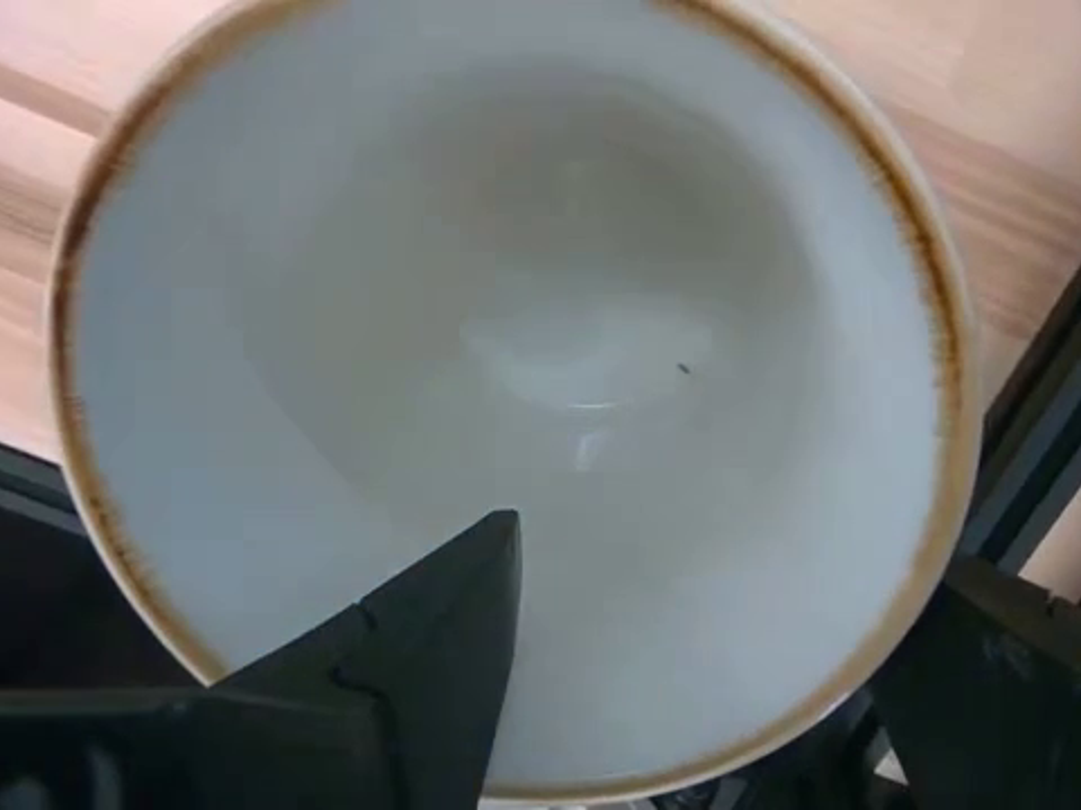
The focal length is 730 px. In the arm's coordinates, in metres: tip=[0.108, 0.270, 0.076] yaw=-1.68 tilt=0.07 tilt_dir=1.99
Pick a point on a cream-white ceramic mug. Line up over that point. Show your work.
Cream-white ceramic mug: at (615, 336)
Going straight down, the gripper lands at: (669, 349)
Gap right in the image ≈ -0.012 m
Gap up in the image ≈ 0.014 m
Image right, in the arm's axes = (cos(yaw), sin(yaw)) = (cos(-1.68), sin(-1.68)) = (-0.109, -0.994)
Image up, in the arm's axes = (-sin(yaw), cos(yaw)) = (0.994, -0.109)
Move = gap right × image right + gap up × image up = -0.012 × (-0.109, -0.994) + 0.014 × (0.994, -0.109) = (0.015, 0.010) m
Target = tip + move = (0.108, 0.270) + (0.015, 0.010) = (0.123, 0.280) m
Distance to move = √(0.015² + 0.010²) = 0.018 m
Lined up before moving (within 0.02 m)? 0.018 < 0.02, so yes
